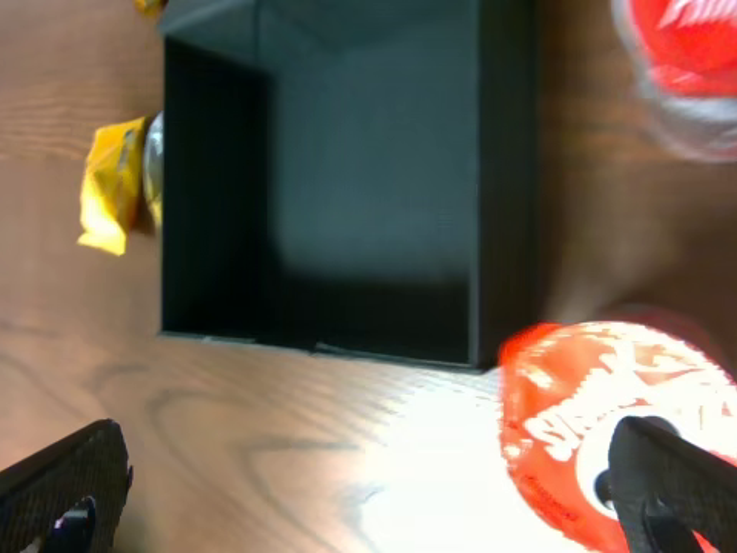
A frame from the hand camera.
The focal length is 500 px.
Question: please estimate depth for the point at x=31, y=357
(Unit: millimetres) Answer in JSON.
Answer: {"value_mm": 536}

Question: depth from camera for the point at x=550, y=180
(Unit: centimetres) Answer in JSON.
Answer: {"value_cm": 25.0}

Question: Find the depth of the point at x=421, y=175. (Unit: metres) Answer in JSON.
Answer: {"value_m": 0.285}

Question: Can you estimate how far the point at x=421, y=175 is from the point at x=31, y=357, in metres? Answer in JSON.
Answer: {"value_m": 0.494}

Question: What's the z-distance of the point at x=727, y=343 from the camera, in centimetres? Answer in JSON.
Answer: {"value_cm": 21.3}

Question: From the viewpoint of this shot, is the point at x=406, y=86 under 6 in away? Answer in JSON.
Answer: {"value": false}

